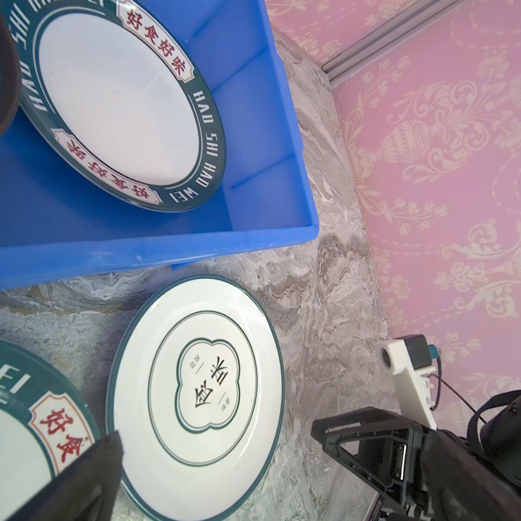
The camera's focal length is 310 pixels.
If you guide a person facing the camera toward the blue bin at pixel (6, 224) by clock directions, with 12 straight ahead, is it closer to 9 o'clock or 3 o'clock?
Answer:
3 o'clock
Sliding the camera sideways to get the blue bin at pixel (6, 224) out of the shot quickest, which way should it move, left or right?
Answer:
right
